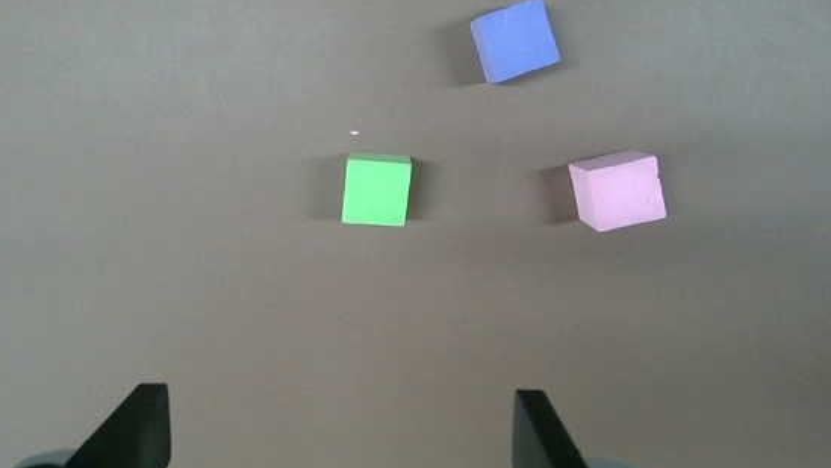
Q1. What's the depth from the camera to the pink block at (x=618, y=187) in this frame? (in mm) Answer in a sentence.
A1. The distance from the camera to the pink block at (x=618, y=187) is 534 millimeters.

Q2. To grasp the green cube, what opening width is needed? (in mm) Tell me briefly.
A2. The green cube is roughly 58 millimeters across.

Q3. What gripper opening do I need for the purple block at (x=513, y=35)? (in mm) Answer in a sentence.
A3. The real-world width of the purple block at (x=513, y=35) is close to 64 millimeters.

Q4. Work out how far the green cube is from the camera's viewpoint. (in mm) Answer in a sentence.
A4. Along the camera's viewing axis, the green cube is 546 millimeters out.

